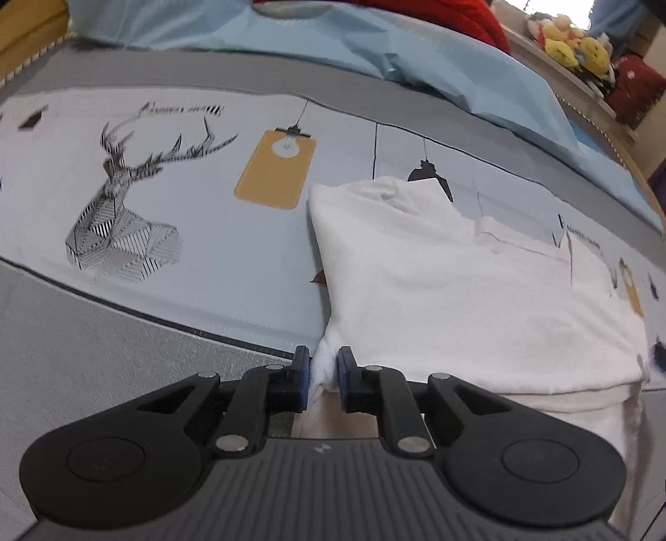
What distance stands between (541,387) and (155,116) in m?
0.519

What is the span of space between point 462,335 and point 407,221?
0.106m

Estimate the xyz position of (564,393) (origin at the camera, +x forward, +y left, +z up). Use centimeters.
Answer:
(22.2, -23.5, -11.4)

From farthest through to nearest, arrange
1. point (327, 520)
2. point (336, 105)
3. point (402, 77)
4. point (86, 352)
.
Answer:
point (402, 77) → point (336, 105) → point (86, 352) → point (327, 520)

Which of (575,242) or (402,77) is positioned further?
(402,77)

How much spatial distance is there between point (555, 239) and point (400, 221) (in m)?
0.277

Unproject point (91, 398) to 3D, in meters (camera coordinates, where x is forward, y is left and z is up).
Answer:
(0.163, 0.168, -0.086)

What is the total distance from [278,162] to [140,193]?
144mm

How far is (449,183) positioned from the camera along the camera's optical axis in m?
0.345

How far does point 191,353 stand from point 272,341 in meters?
0.058

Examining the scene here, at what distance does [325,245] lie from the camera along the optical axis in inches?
9.13

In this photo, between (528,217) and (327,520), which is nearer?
(327,520)

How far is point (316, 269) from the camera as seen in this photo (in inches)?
9.84

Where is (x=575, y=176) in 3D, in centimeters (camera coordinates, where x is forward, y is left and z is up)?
(48.3, -54.1, 22.0)

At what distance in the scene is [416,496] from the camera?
0.044 metres

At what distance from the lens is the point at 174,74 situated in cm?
37.4

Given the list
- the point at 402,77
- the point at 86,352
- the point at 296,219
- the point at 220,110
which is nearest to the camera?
the point at 86,352

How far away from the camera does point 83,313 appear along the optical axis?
0.190 m

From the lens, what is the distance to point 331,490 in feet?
0.155

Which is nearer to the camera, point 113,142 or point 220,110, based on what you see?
point 113,142

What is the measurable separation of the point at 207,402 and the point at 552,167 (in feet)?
2.166

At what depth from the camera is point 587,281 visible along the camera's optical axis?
1.064ft

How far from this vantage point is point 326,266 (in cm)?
22.2
